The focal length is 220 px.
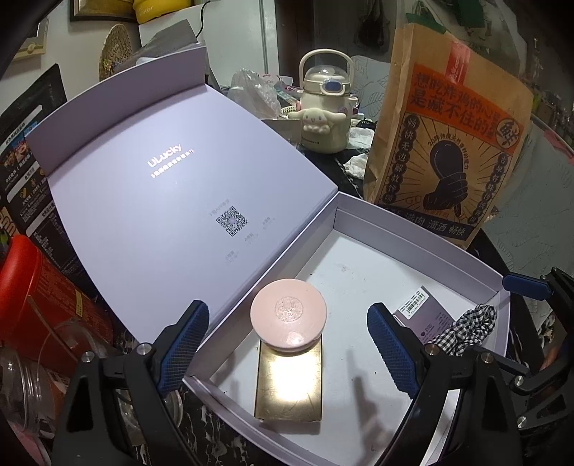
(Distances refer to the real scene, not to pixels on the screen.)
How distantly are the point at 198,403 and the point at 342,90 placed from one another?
1.433 feet

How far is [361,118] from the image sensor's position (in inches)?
19.69

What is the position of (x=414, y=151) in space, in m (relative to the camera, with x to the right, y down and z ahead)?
(0.117, -0.083, 0.164)

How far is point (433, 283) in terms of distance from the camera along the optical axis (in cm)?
20.4

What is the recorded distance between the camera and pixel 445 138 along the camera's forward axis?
0.143m

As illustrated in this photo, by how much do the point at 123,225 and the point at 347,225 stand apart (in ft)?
0.720

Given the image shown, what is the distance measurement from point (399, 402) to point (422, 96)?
0.841ft

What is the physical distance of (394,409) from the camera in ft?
0.424

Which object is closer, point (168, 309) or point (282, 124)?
point (168, 309)

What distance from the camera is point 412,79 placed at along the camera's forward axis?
0.376ft

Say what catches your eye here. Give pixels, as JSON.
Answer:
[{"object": "red tin", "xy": [43, 297]}, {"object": "cream cartoon-dog water bottle", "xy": [324, 107]}, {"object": "round woven mat", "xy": [113, 53]}]

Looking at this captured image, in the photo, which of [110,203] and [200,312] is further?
[110,203]

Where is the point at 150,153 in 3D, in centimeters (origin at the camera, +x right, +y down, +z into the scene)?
(-12.0, -7.9, 15.7)

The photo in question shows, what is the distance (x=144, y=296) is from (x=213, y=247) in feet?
0.200

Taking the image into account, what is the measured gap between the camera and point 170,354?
0.068 meters

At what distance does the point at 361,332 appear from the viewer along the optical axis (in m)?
0.180

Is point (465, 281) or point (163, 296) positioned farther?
point (465, 281)

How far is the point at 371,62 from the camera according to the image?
498 mm
